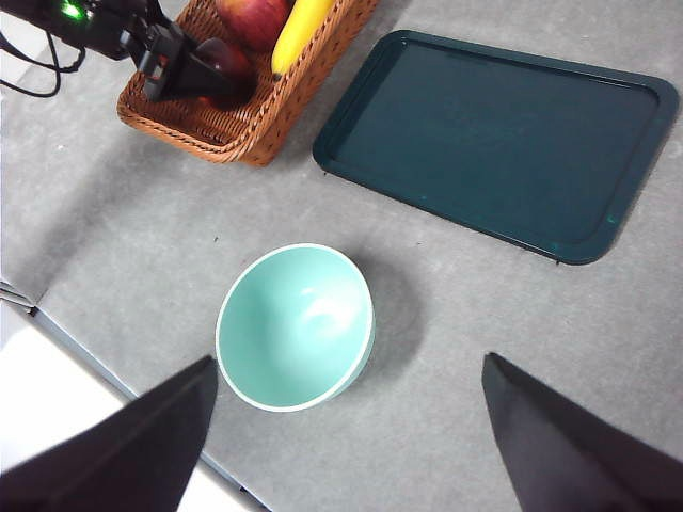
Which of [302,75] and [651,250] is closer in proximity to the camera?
[651,250]

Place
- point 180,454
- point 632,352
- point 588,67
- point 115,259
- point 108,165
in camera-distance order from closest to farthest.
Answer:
1. point 180,454
2. point 632,352
3. point 588,67
4. point 115,259
5. point 108,165

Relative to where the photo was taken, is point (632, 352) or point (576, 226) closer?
point (632, 352)

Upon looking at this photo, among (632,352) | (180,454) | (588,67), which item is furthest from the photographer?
(588,67)

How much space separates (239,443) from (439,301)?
189 mm

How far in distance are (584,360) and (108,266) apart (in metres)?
0.44

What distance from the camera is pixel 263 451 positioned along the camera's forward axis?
0.37m

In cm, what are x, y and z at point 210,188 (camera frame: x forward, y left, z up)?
(49.0, 14.2, 6.8)

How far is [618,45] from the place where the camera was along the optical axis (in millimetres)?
392

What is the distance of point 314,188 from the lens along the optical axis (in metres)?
0.45

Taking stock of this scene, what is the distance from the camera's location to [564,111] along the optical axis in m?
0.38

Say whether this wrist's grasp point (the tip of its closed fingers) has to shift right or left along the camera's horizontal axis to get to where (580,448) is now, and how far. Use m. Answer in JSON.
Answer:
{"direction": "right", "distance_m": 0.036}

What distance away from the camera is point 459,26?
0.46 m

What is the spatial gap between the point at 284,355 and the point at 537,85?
30.2 centimetres

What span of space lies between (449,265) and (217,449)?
232 millimetres

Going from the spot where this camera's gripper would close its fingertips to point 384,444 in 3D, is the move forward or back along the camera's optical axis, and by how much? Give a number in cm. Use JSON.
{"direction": "forward", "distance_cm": 21.3}

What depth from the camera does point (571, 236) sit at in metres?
0.34

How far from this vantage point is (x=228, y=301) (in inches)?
14.12

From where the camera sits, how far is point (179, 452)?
0.10m

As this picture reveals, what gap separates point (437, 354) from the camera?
0.35 meters

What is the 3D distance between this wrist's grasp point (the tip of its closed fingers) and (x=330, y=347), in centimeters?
25.5

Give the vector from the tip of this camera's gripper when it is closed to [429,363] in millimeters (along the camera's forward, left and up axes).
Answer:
(224, -56, -49)

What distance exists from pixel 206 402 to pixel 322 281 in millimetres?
276

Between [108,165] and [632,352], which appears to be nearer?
[632,352]

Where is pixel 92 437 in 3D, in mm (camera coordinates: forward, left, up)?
(83, 44, -32)

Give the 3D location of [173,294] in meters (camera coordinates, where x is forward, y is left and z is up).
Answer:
(0.453, 0.166, -0.038)

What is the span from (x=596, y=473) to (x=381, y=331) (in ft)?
0.97
